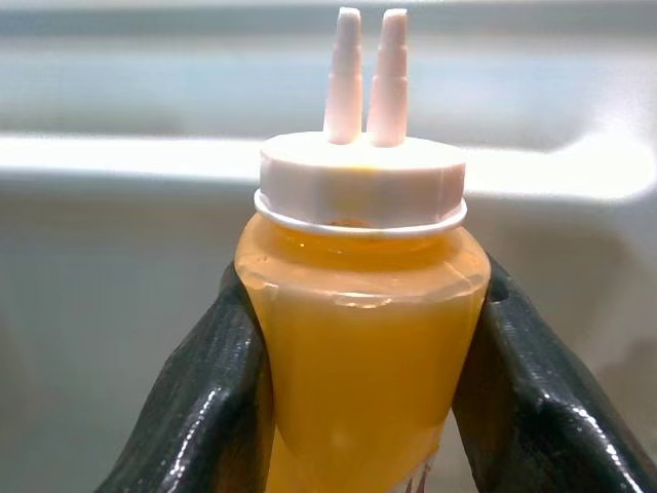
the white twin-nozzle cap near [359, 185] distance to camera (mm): 58
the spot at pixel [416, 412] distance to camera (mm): 69
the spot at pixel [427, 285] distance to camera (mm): 61
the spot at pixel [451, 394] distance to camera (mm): 74
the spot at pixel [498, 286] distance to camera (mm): 70
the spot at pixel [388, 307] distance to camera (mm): 58
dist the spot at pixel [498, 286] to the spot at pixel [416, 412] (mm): 25
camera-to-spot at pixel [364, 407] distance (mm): 66
